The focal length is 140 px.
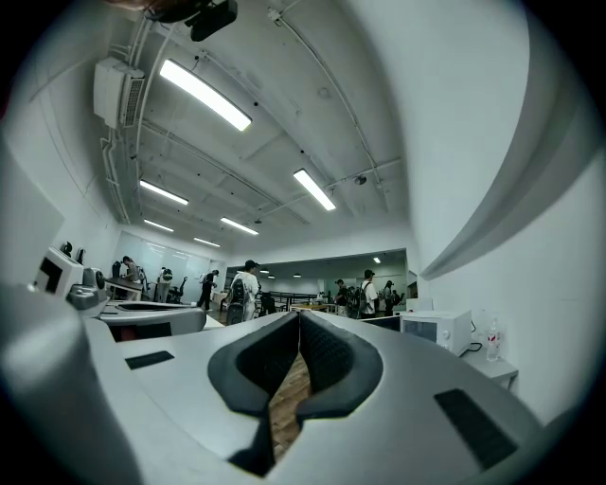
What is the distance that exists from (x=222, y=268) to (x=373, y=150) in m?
6.70

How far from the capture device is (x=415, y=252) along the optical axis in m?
2.57

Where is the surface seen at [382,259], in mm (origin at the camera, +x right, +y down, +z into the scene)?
(3325, 812, 5475)

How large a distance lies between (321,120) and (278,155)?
99.4 centimetres

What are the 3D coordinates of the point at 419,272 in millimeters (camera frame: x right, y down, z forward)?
(2219, 618, 2221)

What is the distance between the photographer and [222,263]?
19.466ft

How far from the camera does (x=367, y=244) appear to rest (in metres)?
3.29

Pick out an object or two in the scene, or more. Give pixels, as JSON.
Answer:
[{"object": "microwave", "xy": [437, 330]}]

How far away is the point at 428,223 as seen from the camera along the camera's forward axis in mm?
1268

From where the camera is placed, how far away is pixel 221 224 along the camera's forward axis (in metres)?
5.67

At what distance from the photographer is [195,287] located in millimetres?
5185

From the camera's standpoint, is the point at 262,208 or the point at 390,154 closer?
the point at 390,154

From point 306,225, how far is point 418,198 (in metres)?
3.45

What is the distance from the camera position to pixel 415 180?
1.40 m

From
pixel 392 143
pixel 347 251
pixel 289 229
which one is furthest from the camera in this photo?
pixel 289 229

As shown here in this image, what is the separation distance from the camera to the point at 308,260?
13.876 ft

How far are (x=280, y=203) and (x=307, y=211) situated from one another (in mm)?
779

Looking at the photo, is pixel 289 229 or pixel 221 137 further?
pixel 289 229
